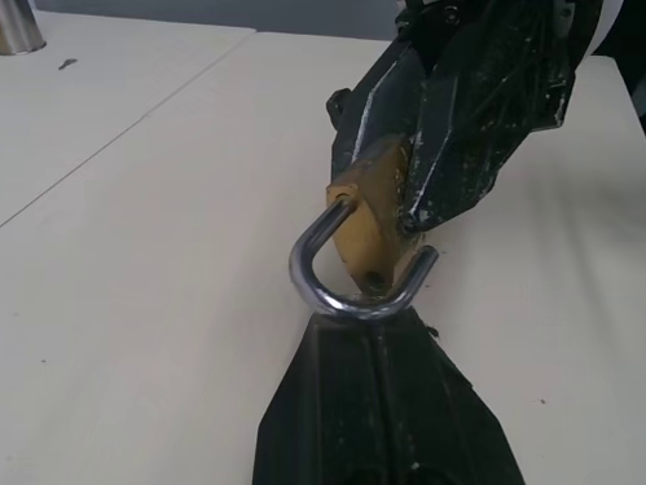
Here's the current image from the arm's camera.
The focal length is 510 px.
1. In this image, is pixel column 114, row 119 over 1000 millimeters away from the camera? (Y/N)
N.
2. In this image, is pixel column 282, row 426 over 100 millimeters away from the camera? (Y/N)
N.
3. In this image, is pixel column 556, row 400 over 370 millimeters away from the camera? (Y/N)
N.
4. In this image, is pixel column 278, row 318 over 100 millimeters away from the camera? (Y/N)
Y.
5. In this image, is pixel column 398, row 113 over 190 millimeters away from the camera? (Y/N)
N.
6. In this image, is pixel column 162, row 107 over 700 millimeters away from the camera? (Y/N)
N.
